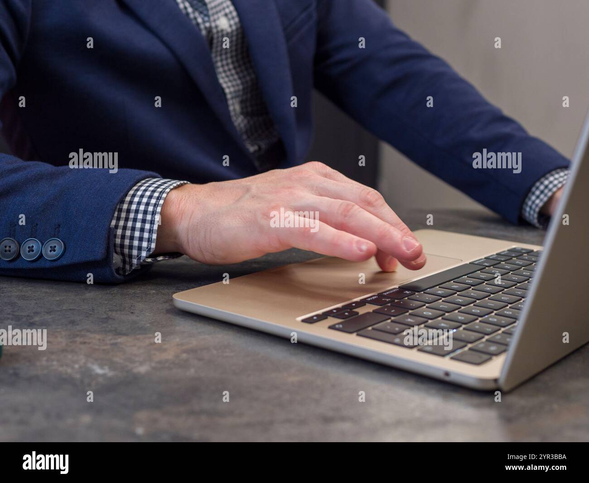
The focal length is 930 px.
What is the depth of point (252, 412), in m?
0.530
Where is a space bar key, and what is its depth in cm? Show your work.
Pixel: (441, 278)
Edge pixels: (399, 288), (479, 265)
Apparent span = √((479 − 399)² + (288 − 265)²) = 83 px
Real span ≈ 6.3 cm
Depth = focal length × real span / apparent span = 930 × 6.3 / 83 = 70.6 cm
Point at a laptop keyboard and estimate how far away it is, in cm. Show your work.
Pixel: (447, 306)
Edge pixels: (301, 321), (527, 292)
Apparent span = √((527 − 301)² + (321 − 292)²) = 228 px
Real span ≈ 15.5 cm
Depth = focal length × real span / apparent span = 930 × 15.5 / 228 = 63.2 cm
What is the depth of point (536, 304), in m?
0.533
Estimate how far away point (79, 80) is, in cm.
95.0
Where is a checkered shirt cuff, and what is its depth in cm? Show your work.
Pixel: (140, 225)
Edge pixels: (123, 274), (155, 178)
Apparent span = √((155 − 123)² + (274 − 178)²) = 101 px
Real span ≈ 8.1 cm
Depth = focal length × real span / apparent span = 930 × 8.1 / 101 = 74.6 cm
